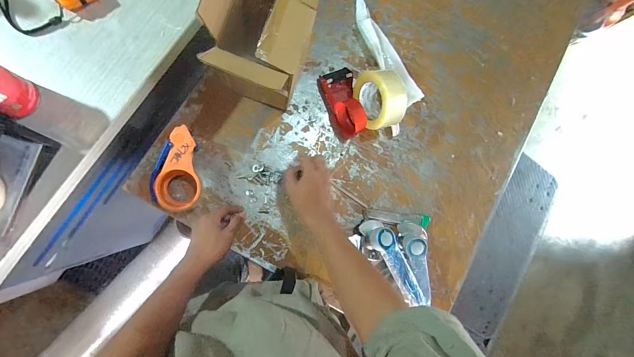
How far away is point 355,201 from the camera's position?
2.122 feet

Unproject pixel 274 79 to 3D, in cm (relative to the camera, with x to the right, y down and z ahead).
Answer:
(-6.5, -15.2, 43.7)

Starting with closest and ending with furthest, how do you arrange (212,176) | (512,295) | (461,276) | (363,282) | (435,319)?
(435,319) < (363,282) < (212,176) < (461,276) < (512,295)

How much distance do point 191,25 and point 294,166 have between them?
316mm

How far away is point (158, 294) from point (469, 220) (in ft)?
2.20

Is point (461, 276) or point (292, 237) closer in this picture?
point (292, 237)

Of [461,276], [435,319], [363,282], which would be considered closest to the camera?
[435,319]

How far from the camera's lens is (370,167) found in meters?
0.67

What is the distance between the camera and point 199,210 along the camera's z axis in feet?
1.93

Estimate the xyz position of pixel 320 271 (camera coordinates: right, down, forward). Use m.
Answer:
(0.007, 0.202, 0.622)

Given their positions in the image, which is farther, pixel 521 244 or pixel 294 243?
pixel 521 244

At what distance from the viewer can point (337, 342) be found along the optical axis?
0.40m

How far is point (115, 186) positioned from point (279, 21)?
0.49 metres

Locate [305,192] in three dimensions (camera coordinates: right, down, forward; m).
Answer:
(-0.022, 0.027, 0.534)

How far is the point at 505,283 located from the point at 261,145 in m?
1.34

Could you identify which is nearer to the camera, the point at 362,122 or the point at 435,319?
the point at 435,319

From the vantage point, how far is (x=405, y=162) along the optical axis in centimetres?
68.6

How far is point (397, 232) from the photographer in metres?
0.64

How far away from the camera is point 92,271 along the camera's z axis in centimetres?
119.0

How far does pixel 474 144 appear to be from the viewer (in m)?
0.72

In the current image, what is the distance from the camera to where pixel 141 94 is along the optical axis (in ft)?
1.64

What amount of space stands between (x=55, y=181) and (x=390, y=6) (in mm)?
775

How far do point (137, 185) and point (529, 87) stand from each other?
0.97 meters
